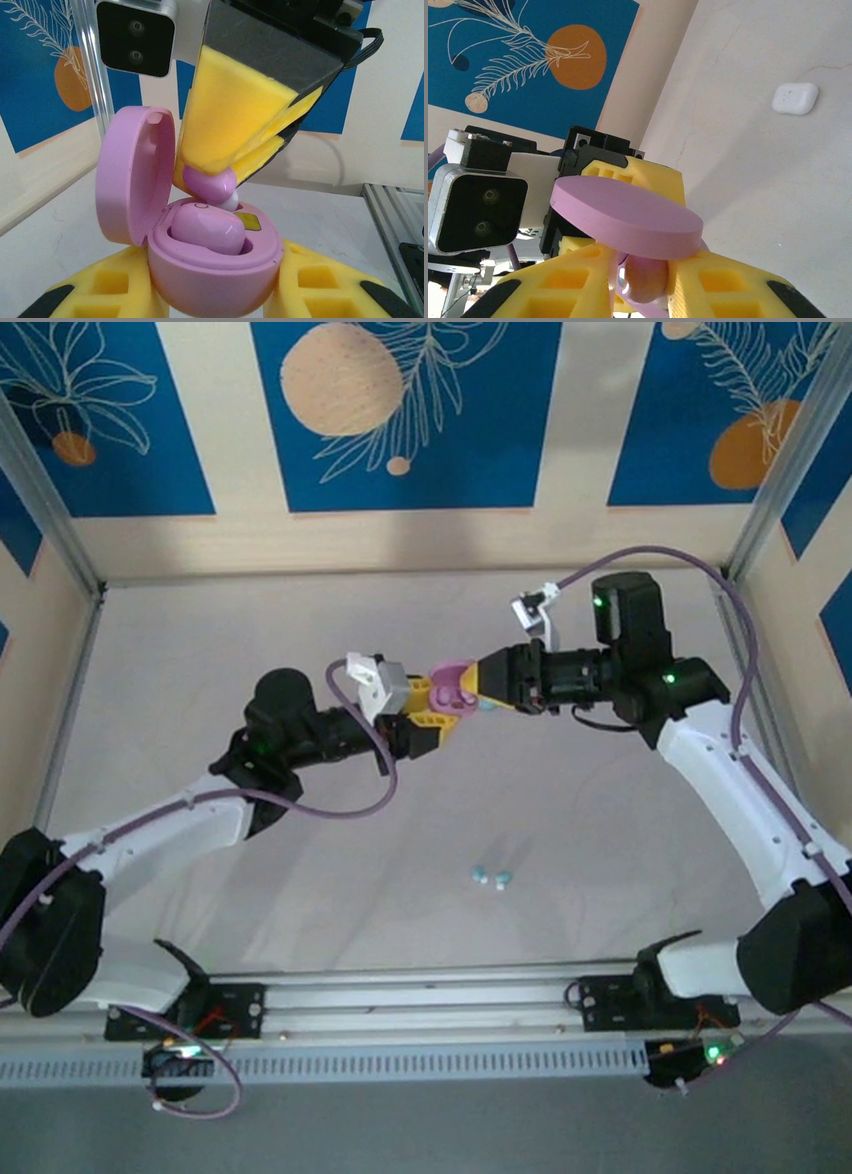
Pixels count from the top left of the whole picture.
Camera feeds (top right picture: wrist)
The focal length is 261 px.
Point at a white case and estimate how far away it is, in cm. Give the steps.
Position in the image: (793, 98)
Opposite edges: (795, 83), (795, 115)
Size in pixels = 115 - 83 = 32 px
Real size ≈ 4.6 cm
Depth = focal length · real size / size in pixels = 261 · 4.6 / 32 = 37.5 cm
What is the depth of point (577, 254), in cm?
7.7
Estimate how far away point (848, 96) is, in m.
0.321
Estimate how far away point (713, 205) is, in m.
0.474
